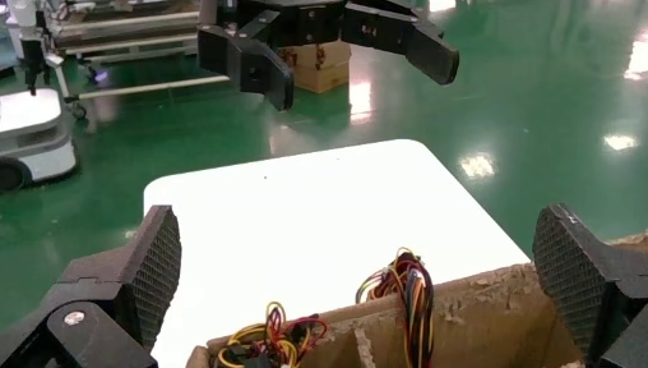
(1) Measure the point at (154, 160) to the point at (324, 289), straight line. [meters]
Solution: roughly 1.79 meters
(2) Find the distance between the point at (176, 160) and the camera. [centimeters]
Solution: Around 242 centimeters.
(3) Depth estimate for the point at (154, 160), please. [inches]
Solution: I'd say 95 inches.
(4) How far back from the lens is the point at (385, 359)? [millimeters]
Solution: Maybe 424 millimeters.
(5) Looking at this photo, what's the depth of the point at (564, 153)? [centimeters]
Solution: Looks like 236 centimeters.
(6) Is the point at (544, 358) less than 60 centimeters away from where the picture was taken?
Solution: yes
